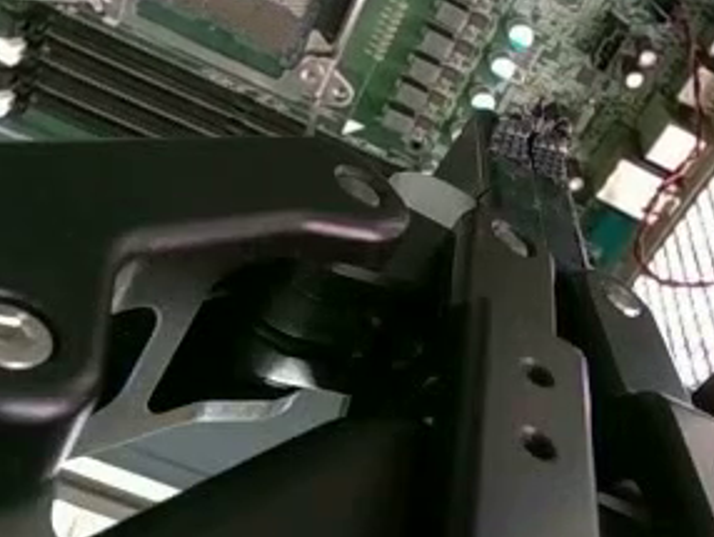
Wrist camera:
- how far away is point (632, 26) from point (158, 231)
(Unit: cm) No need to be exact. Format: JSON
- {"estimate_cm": 27}
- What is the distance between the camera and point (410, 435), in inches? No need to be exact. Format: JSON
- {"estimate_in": 4}
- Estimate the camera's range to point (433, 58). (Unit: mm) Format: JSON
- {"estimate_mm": 342}
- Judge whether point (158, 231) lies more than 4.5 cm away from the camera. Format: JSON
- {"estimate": true}
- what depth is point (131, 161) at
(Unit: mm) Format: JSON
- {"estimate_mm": 103}
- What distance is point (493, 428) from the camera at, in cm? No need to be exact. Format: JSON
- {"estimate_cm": 9}
